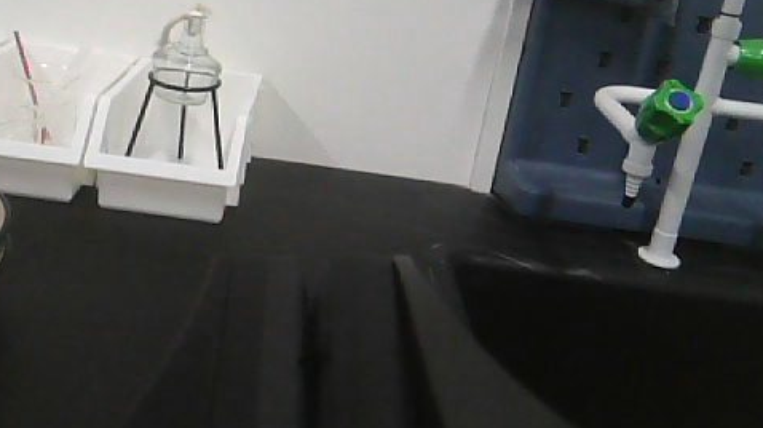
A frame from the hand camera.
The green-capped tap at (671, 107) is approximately 2.2 in in width.
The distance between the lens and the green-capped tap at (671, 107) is 25.2 in.
